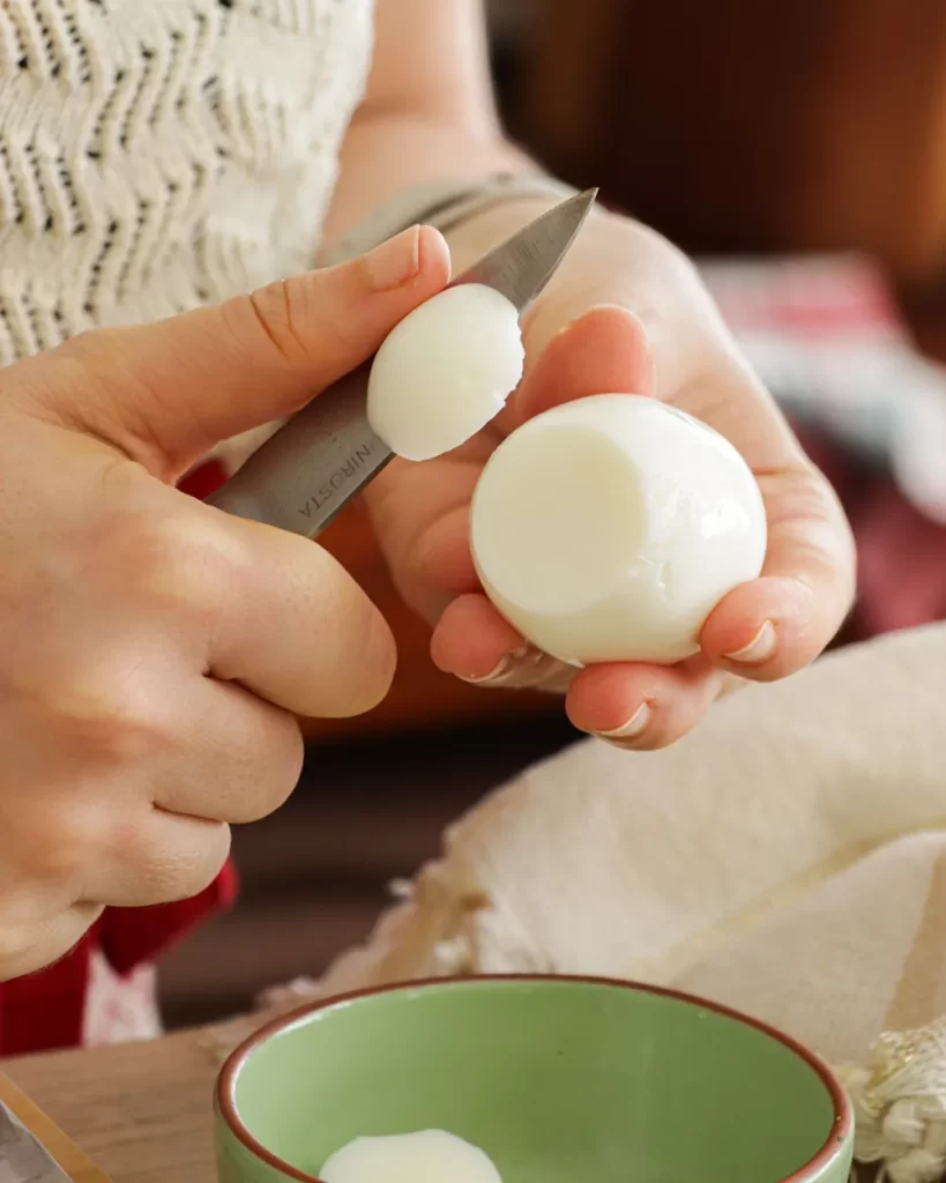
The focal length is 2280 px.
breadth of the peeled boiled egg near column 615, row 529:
4.2 centimetres.
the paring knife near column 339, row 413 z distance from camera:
35.4 centimetres.
